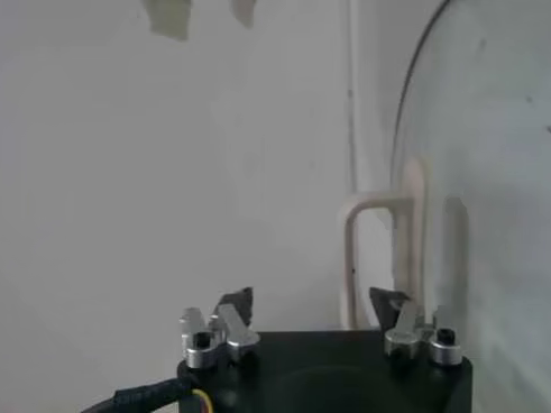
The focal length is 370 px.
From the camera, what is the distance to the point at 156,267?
64.6 cm

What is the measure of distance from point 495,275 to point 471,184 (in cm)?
5.2

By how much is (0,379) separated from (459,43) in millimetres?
909

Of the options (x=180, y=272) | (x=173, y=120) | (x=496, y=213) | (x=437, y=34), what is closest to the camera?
(x=496, y=213)

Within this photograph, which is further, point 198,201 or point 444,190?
point 198,201

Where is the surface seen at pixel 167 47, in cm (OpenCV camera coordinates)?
(-16.2, -23.9, 56.5)

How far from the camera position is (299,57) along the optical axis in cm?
55.5

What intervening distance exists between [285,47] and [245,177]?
20.7 cm

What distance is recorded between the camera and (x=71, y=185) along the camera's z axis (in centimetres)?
62.4

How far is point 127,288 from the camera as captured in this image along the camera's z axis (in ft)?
2.163

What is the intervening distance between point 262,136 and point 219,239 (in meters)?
0.186

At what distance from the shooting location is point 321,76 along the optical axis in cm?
55.9

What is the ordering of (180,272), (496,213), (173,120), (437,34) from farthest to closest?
(180,272) > (173,120) > (437,34) > (496,213)

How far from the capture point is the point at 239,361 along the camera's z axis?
15.7cm

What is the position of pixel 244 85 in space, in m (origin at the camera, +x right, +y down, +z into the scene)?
(-0.048, -0.184, 0.569)

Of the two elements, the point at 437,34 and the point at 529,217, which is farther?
the point at 437,34

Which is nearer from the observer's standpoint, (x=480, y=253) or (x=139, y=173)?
(x=480, y=253)

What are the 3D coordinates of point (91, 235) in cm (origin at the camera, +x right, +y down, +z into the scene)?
(-31.4, 4.9, 64.1)

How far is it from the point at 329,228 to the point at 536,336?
454 millimetres

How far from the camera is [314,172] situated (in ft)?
1.938

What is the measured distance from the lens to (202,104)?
580mm

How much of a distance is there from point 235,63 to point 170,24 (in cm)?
11.1

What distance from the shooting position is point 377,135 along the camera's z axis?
41.0 cm
